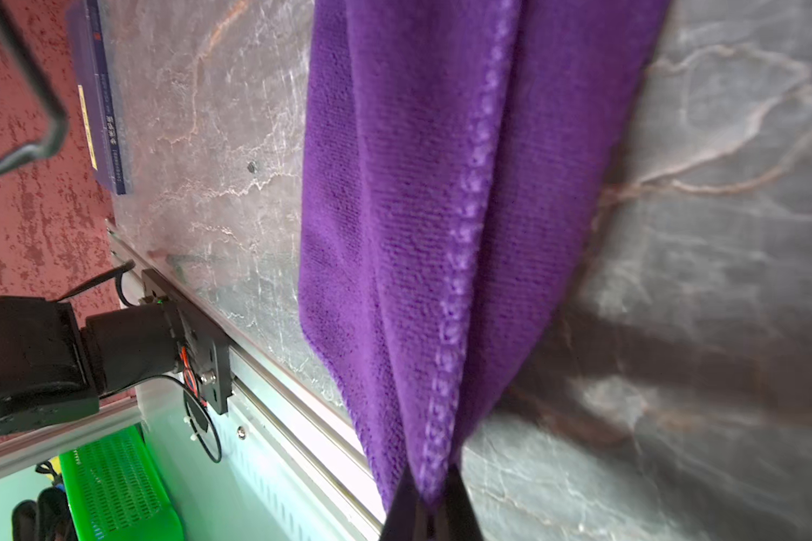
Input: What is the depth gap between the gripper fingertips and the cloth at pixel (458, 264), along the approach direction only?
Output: Approx. 1.9 cm.
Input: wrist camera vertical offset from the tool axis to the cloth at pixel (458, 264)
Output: Just 5.0 cm up.
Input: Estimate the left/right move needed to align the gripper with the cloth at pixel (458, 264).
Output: Close to 0.7 cm right.
